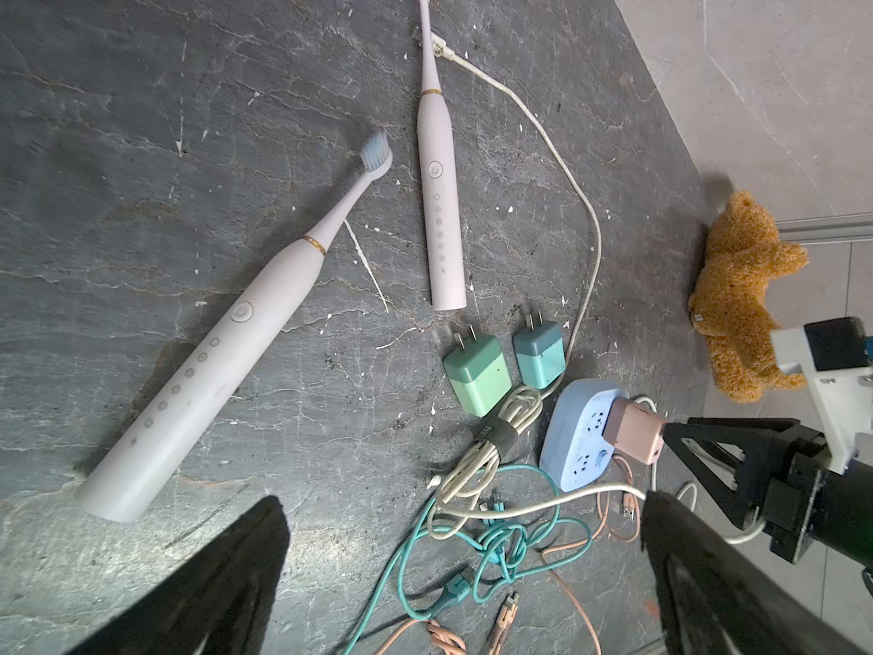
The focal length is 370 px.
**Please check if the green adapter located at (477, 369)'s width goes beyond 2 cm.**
yes

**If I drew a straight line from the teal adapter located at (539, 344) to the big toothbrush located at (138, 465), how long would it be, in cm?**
Measured in 3D, the distance from the teal adapter located at (539, 344) to the big toothbrush located at (138, 465) is 25.5 cm.

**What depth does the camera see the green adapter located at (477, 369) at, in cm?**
The depth of the green adapter located at (477, 369) is 26.3 cm.

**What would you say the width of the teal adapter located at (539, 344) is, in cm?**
A gripper closing on the teal adapter located at (539, 344) needs an opening of about 4.3 cm.

